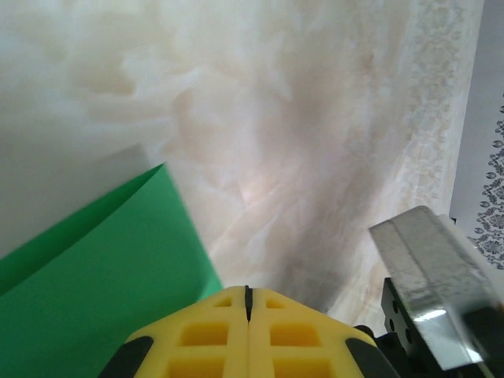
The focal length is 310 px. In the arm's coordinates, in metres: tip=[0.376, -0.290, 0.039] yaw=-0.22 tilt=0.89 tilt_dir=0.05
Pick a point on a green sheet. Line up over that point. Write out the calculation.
Green sheet: pixel (124, 261)
Where the gripper would land: (201, 280)
Gap right in the image ≈ -0.026 m
Gap up in the image ≈ 0.018 m
Image right, in the arm's axes = (cos(yaw), sin(yaw)) = (cos(-0.22), sin(-0.22)) = (0.976, -0.218)
Image up, in the arm's axes = (-sin(yaw), cos(yaw)) = (0.218, 0.976)
Move = gap right × image right + gap up × image up = -0.026 × (0.976, -0.218) + 0.018 × (0.218, 0.976) = (-0.021, 0.023) m
Target = tip + move = (0.376, -0.290) + (-0.021, 0.023) = (0.355, -0.267) m
Distance to move = √((-0.021)² + 0.023²) = 0.031 m
Lined up to begin with (within 0.02 m)? 0.031 ≥ 0.02, so no
